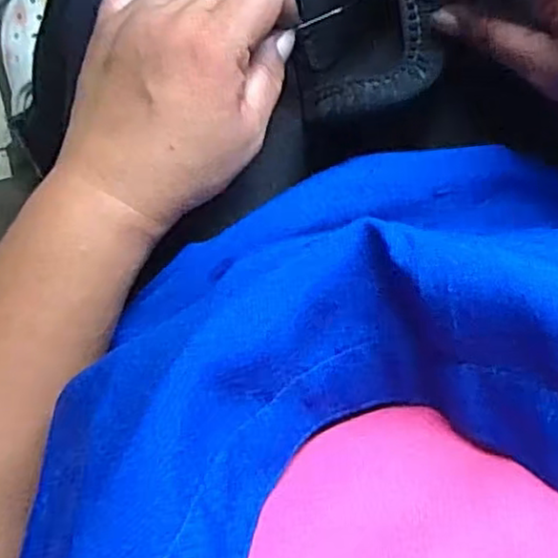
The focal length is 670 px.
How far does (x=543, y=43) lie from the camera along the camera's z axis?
0.249m

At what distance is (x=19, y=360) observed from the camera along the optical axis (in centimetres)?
26.8

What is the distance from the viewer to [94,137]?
281 millimetres

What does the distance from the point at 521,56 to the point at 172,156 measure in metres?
0.149

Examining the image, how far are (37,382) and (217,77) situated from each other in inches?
5.35

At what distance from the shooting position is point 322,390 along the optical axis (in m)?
0.198

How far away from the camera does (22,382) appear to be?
269 mm

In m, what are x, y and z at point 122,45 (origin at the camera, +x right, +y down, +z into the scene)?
(-0.066, -0.100, 0.279)

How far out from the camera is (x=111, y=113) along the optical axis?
11.07 inches

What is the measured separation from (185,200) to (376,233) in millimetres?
129

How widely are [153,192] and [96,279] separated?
0.041 m

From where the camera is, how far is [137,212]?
278 mm

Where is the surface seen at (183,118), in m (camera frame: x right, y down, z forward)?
(-0.039, -0.066, 0.270)

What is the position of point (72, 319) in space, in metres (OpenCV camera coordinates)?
(-0.080, 0.014, 0.275)

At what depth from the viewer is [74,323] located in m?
0.276

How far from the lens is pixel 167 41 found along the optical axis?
0.878 ft

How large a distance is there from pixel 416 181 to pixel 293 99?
86mm
